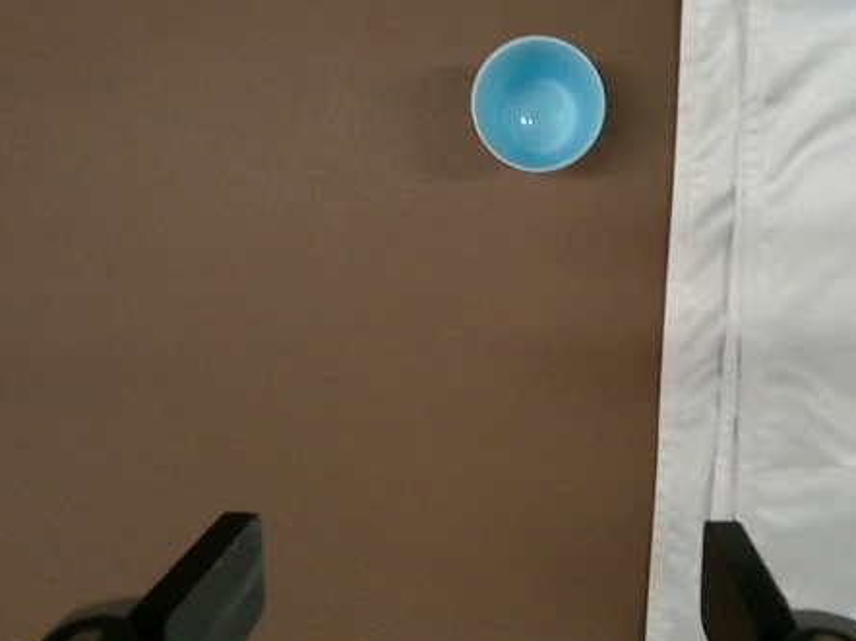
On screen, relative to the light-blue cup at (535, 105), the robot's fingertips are lower.
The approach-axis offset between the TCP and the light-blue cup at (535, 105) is 13.9in.
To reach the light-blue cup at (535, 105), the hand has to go right.
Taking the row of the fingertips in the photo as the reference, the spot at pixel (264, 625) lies below it.
